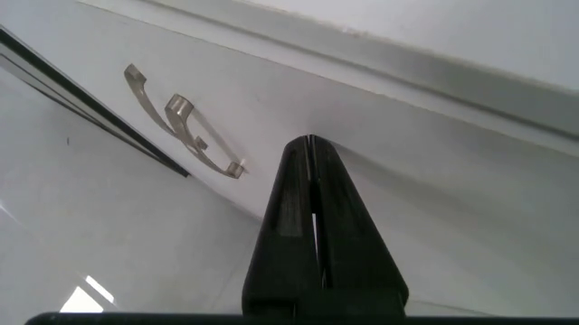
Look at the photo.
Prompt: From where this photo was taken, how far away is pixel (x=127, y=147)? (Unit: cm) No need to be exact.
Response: Approximately 111 centimetres.

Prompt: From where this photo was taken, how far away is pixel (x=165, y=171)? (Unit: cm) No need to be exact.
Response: Approximately 103 centimetres.

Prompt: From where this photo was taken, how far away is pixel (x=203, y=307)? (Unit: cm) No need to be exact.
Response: Approximately 82 centimetres.

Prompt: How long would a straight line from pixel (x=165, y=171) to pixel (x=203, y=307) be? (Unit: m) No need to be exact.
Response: 0.47 metres or so.

